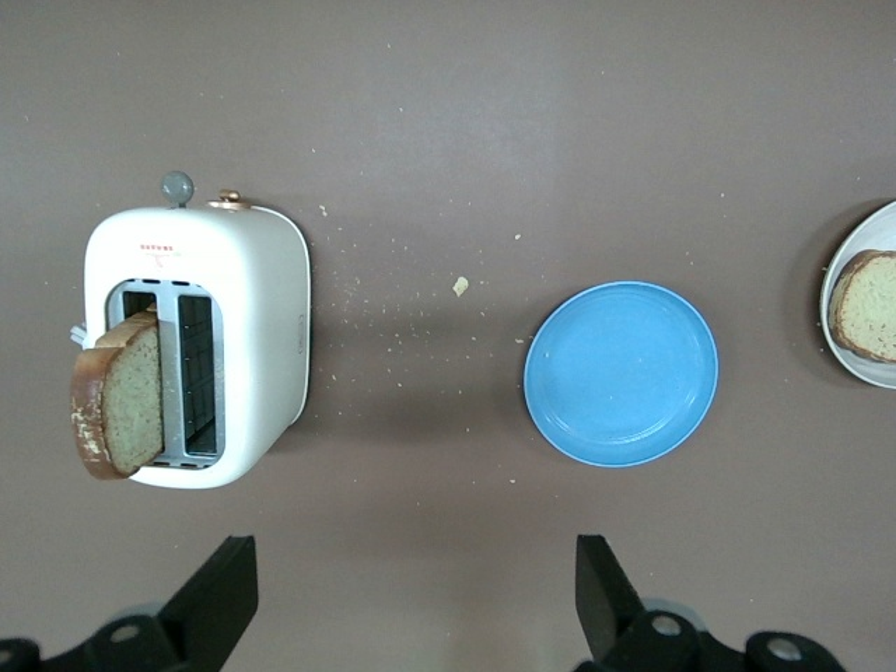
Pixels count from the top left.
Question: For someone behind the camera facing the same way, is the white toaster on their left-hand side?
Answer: yes

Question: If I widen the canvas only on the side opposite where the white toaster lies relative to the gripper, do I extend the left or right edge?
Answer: right

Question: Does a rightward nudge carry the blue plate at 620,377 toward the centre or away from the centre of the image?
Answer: away from the centre

